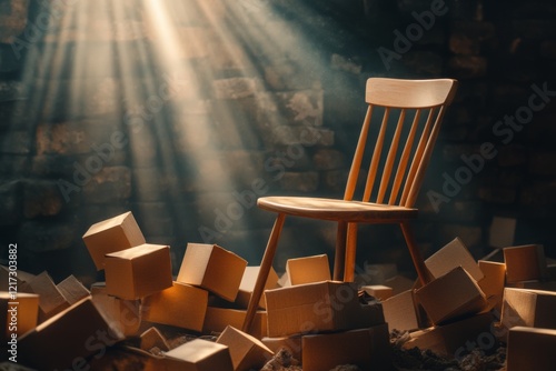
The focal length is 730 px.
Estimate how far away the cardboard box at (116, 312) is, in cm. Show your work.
Opposite edges: (93, 284), (137, 334)
True size ≈ 25.9 cm
Size in the image = √((137 - 93)² + (334 - 284)²) = 67 px
Distance = focal length × true size / size in the image = 730 × 25.9 / 67 = 282.2 cm
